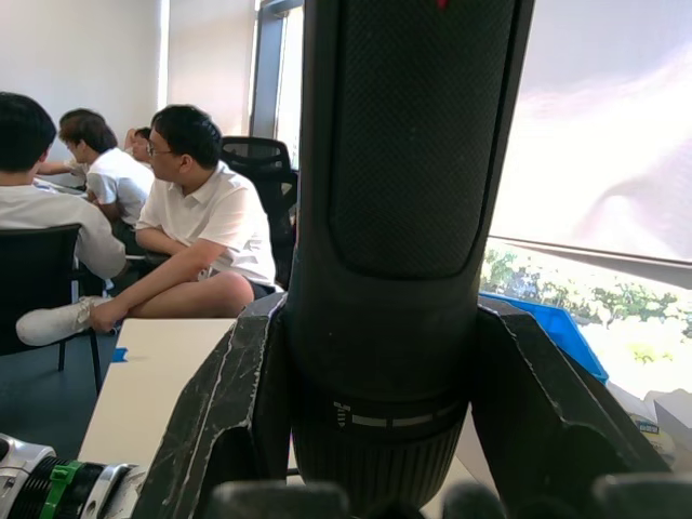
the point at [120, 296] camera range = 47.0 in
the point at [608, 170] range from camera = 34.2 in
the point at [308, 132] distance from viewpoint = 2.4 in
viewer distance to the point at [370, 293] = 2.6 in
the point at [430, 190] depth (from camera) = 2.4 in
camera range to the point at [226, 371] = 2.6 in
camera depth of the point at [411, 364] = 2.9 in
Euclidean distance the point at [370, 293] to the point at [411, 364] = 0.7 in
